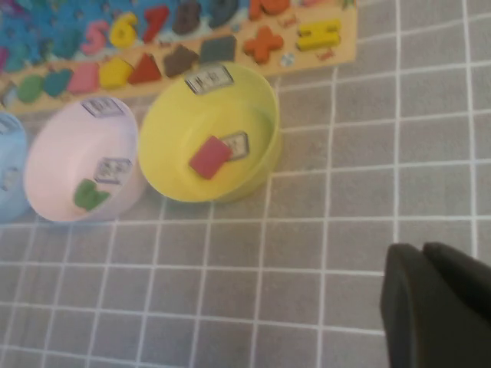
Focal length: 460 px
What length does the white label located at (215, 77) have? (in cm)
3.6
I want to know how far the orange plus located at (258, 47) is from the white label located at (215, 77). (in cm)
5.1
